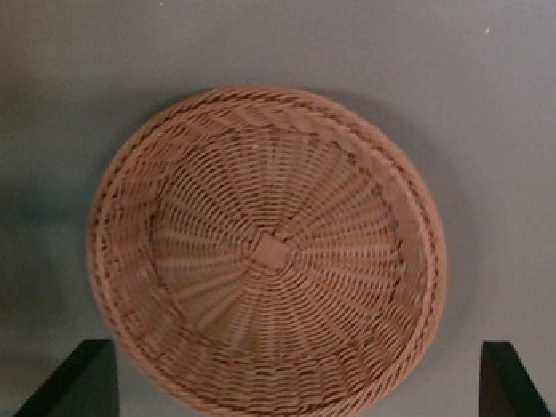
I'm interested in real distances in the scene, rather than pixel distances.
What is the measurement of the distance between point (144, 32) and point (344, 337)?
313 mm

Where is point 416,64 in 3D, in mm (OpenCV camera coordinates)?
(111, -116, 484)

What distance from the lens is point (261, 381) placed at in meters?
0.573

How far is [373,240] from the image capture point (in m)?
0.522

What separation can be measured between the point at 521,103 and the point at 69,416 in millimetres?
436

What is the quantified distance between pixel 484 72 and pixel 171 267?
0.318 meters

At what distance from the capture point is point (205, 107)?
1.561 ft

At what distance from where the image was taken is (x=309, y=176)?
20.22 inches

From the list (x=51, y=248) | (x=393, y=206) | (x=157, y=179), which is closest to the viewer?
(x=393, y=206)

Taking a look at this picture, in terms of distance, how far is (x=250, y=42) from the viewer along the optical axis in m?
0.506

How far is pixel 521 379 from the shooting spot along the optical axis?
126 millimetres

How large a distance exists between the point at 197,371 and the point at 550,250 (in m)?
0.324

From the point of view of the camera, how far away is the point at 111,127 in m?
0.555

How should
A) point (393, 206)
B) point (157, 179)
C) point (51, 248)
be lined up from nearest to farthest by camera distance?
point (393, 206) → point (157, 179) → point (51, 248)

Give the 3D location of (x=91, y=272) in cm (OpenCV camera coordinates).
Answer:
(-15.2, 5.1, 53.9)

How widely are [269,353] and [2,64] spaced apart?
13.61 inches

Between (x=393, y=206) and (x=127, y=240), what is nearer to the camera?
(x=393, y=206)

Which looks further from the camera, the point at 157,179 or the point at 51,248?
the point at 51,248

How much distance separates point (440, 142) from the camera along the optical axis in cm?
49.9

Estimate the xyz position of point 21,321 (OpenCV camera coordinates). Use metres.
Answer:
(-0.243, 0.107, 0.635)

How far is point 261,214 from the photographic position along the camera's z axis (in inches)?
21.00

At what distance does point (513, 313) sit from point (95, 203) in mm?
365

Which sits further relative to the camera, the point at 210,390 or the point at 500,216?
the point at 210,390
